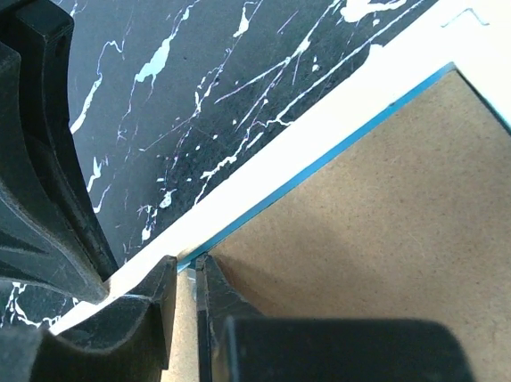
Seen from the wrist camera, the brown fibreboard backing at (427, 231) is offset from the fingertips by 66mm to the right.
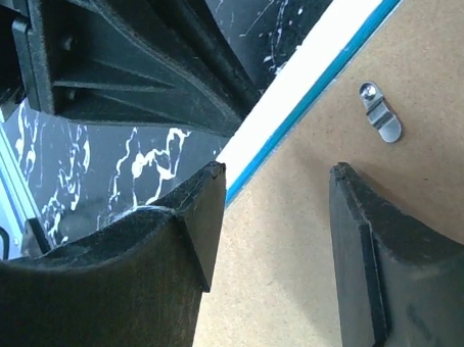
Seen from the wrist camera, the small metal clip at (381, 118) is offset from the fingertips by 36mm to the right.
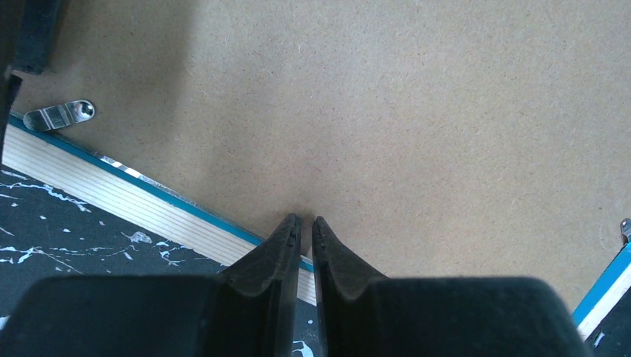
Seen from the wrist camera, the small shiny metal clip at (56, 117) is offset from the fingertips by 97mm to the left.
